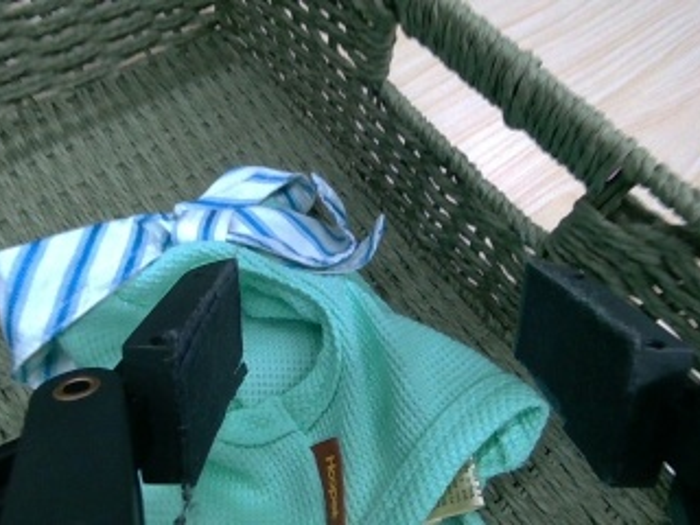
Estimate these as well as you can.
1. What's the 3D distance point <340, 47> to point <344, 464>? (Unit: metres) Format: JSON
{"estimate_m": 0.16}
2. Distance of point <344, 464> from camera < 0.07 m? Format: JSON
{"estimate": false}
3. how far away is point <340, 47> from the camera in this shot
(Unit: metres) Format: JSON
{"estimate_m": 0.19}
4. Distance of point <442, 40> from the lens? (Unit: metres) Format: JSON
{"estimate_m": 0.13}
5. Point <626, 379> to point <121, 329>, how far? (Unit: metres) Format: JSON
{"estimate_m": 0.15}
6. does point <121, 329> sit further than 0.072 m away from the lens
Format: JSON
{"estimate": true}
